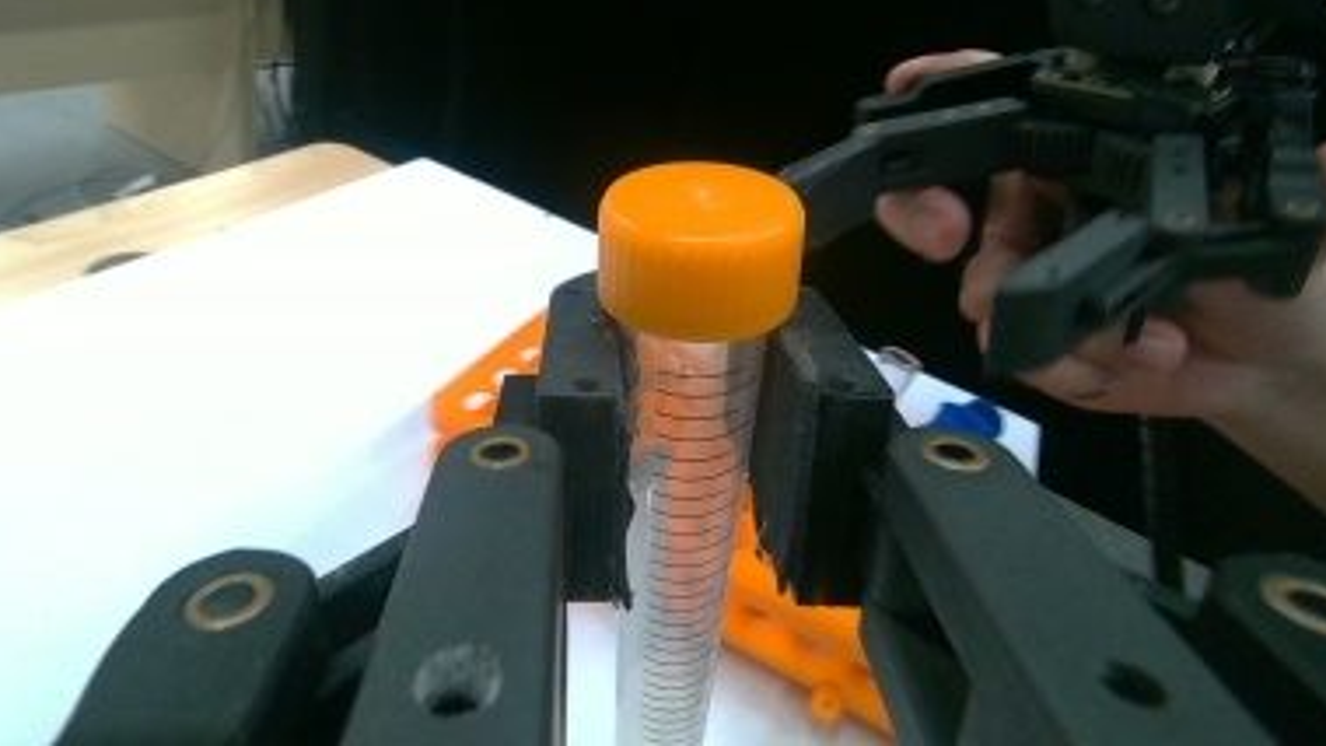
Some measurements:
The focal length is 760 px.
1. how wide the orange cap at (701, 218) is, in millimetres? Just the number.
23
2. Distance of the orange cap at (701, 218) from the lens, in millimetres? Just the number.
86
